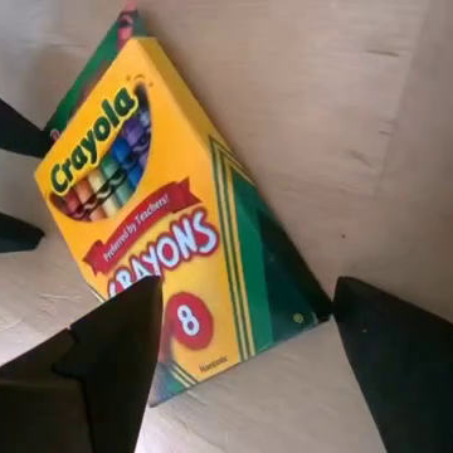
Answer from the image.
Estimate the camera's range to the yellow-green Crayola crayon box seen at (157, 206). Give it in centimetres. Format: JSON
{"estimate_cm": 12.3}
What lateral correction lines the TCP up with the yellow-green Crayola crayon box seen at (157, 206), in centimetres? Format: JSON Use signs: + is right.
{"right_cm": -2.8}
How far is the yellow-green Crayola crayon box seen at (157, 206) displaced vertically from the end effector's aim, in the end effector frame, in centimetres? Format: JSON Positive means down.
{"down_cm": -1.7}
